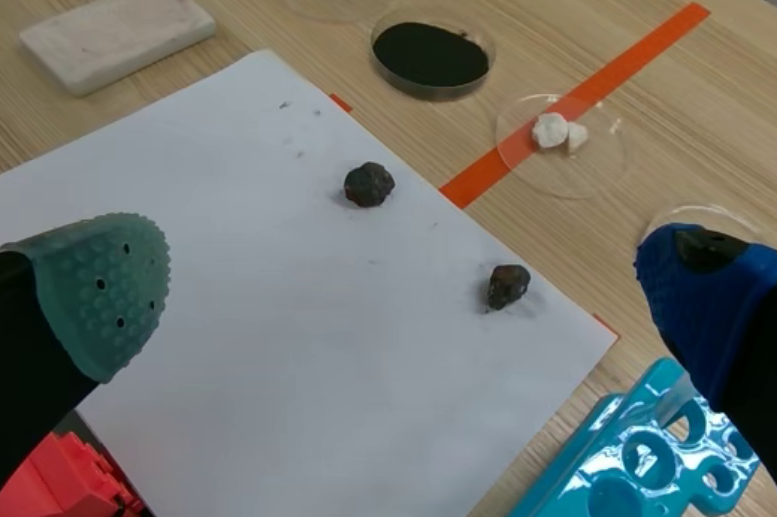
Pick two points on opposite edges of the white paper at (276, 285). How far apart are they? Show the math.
Physical size ≈ 21.3 cm
Opposite edges: (121, 465), (391, 153)
Apparent size = √((391 − 121)² + (465 − 153)²) = 413 px
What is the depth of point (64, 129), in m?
0.339
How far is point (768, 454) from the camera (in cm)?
8.5
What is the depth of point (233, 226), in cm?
31.9
